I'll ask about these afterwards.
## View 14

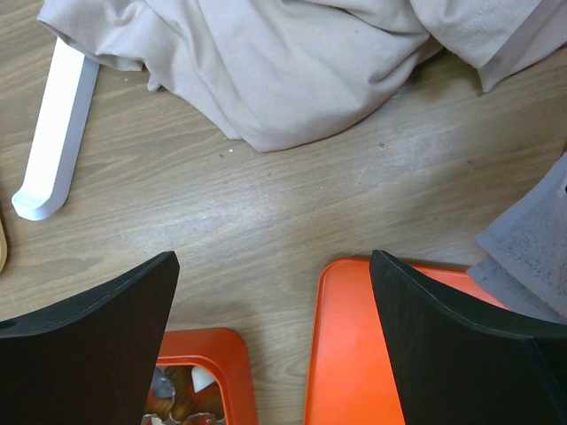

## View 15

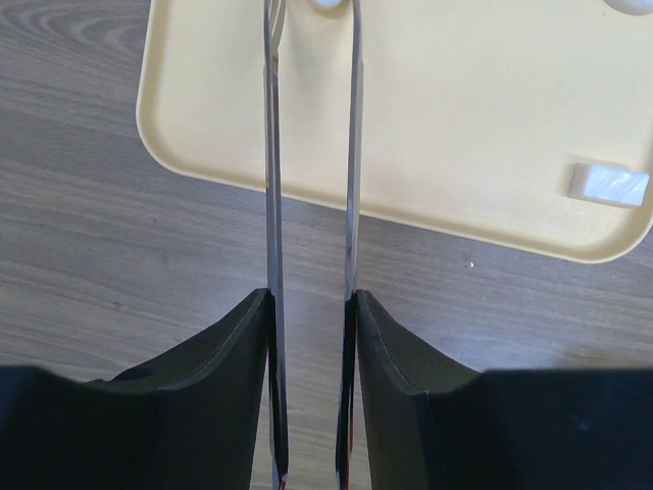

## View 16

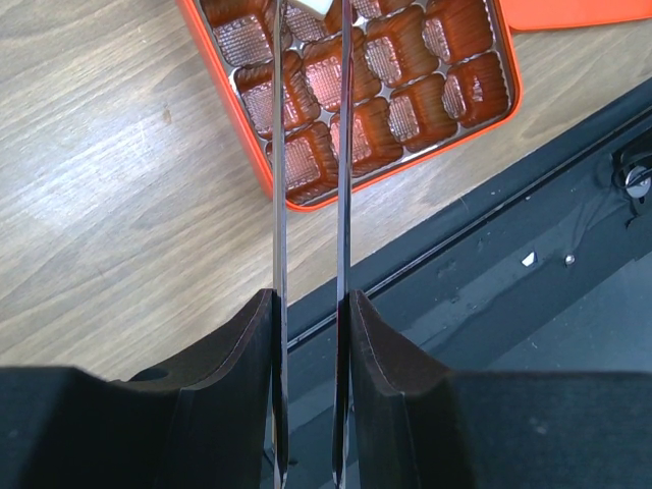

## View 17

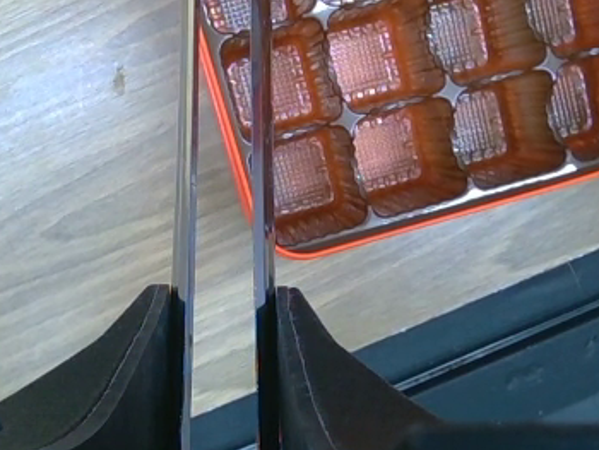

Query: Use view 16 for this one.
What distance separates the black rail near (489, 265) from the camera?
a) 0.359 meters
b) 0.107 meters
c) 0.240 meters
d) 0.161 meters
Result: a
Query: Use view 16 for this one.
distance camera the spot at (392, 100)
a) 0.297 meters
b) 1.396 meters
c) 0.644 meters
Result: a
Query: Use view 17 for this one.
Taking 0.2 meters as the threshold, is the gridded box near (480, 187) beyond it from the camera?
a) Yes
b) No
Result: a
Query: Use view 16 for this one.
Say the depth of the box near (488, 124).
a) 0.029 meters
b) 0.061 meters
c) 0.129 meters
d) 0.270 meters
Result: d
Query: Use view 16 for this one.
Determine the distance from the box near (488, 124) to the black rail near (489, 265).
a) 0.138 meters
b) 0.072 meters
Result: a
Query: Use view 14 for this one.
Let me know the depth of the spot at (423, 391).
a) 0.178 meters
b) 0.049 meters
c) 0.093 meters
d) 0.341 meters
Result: c
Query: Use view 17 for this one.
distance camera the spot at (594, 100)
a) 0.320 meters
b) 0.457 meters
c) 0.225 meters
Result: a
